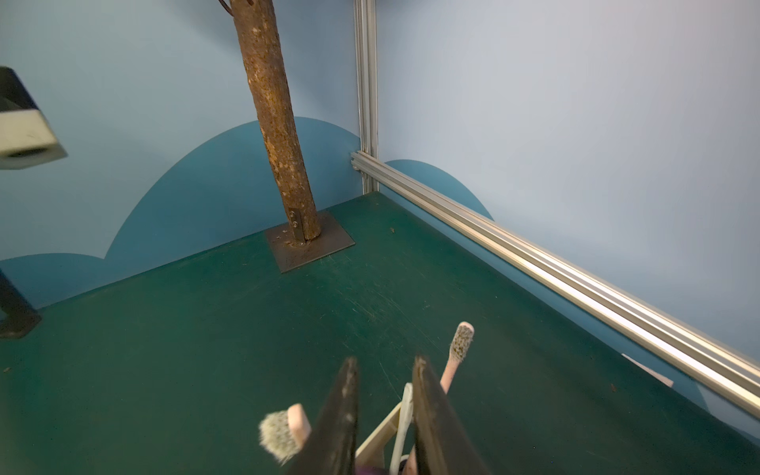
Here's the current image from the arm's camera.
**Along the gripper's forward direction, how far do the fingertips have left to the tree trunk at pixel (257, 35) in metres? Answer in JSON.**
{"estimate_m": 0.344}

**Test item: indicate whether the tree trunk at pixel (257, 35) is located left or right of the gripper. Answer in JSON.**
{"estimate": "left"}

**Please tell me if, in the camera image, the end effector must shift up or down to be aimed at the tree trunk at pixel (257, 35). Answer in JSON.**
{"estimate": "up"}

